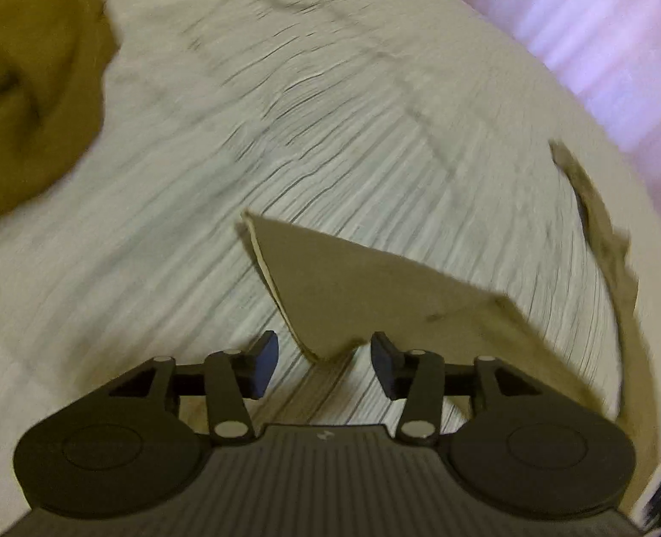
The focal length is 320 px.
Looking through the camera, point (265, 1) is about 32.2 centimeters away.
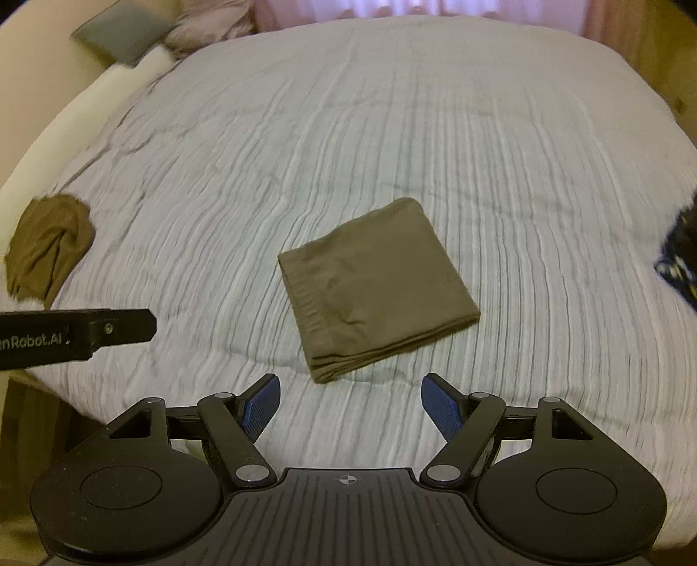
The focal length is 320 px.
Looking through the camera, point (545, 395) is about 31.5 centimeters away.
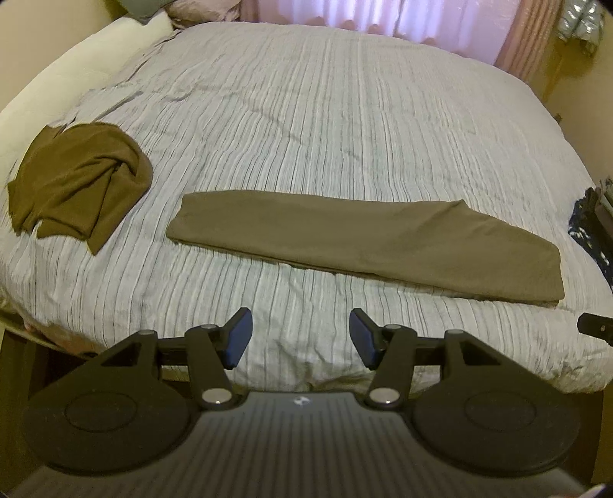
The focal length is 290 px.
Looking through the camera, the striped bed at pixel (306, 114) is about 69.7 centimeters away.
